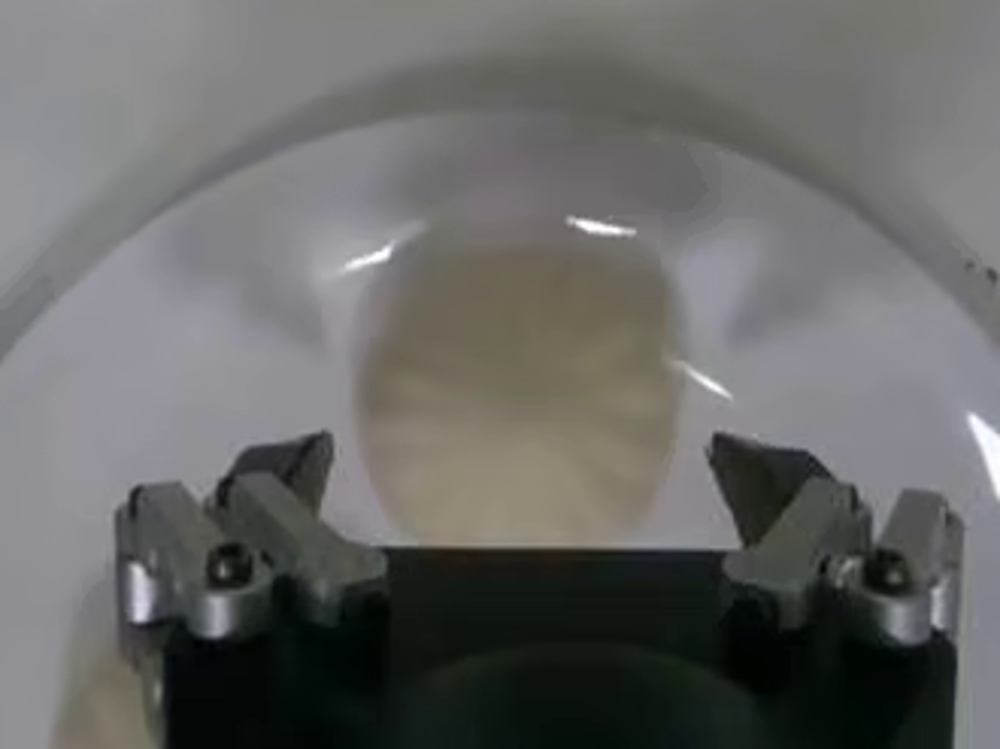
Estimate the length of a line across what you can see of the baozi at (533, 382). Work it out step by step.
Real size ≈ 8.9 cm
Edge pixels: (356, 382), (689, 382)
Size in the image = 689 - 356 = 333 px
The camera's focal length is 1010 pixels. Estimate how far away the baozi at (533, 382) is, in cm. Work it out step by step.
Distance = focal length * real size / size in the image = 1010 * 8.9 / 333 = 27.0 cm
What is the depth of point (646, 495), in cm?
26.7
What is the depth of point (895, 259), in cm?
26.6
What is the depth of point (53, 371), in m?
0.253
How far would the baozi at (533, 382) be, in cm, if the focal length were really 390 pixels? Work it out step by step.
Distance = focal length * real size / size in the image = 390 * 8.9 / 333 = 10.4 cm
